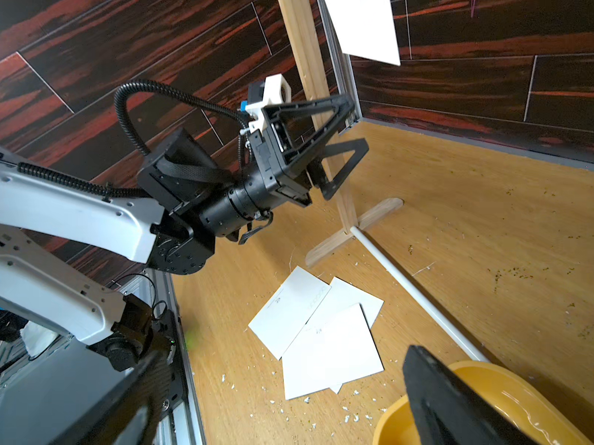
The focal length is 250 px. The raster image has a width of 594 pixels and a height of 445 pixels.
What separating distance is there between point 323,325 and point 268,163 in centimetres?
27.7

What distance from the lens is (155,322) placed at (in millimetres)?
527

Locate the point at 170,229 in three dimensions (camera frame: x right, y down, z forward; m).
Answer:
(-0.138, 0.007, 0.262)

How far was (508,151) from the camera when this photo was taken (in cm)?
52.5

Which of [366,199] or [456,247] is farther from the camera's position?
[366,199]

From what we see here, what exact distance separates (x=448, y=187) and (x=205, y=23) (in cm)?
62.4

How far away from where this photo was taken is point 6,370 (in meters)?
0.63

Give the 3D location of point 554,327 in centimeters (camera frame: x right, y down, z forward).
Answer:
(30.1, 11.6, 31.3)

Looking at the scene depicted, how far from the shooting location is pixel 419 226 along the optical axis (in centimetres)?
47.2

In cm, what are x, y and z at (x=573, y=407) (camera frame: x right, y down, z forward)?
(27.5, 17.3, 26.8)

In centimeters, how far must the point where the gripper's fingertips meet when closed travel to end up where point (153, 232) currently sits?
21.8

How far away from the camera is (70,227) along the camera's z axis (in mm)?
231

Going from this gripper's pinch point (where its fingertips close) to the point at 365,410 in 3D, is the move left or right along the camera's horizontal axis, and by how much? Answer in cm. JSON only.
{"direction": "right", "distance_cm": 9.0}

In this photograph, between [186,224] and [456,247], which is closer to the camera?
[186,224]

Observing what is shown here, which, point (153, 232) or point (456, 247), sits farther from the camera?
point (456, 247)

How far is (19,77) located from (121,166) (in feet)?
0.71

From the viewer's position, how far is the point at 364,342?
0.37m

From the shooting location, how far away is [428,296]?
384 millimetres

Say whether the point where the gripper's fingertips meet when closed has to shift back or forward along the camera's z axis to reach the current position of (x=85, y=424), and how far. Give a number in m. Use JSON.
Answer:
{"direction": "back", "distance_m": 0.035}

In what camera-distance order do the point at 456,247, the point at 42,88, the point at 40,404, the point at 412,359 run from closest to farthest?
1. the point at 412,359
2. the point at 456,247
3. the point at 42,88
4. the point at 40,404

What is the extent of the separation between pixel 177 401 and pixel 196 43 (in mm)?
685

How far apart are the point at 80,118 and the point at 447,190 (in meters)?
0.77

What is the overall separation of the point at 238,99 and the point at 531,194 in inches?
25.56

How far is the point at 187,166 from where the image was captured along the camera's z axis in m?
0.23

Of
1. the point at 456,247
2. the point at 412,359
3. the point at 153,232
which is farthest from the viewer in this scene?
the point at 456,247

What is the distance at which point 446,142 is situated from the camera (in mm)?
594

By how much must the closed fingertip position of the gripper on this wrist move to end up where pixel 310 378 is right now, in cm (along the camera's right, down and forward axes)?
(2.3, 16.1, 26.9)
